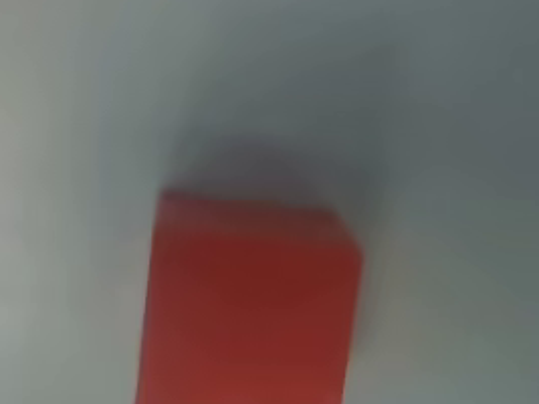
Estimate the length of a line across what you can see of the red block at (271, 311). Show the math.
True size: about 4.0 cm
Opposite edges: (147, 299), (353, 320)
Size in pixels = sqrt((353 - 147)^2 + (320 - 299)^2) = 207 px
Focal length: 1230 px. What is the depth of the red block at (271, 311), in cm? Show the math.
Distance from the camera = focal length * true size / size in pixels = 1230 * 4.0 / 207 = 23.8 cm
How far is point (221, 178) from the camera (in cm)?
27.2
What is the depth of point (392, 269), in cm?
27.9
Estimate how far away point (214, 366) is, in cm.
23.8
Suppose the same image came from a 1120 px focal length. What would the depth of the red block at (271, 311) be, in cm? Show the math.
Distance from the camera = focal length * true size / size in pixels = 1120 * 4.0 / 207 = 21.6 cm
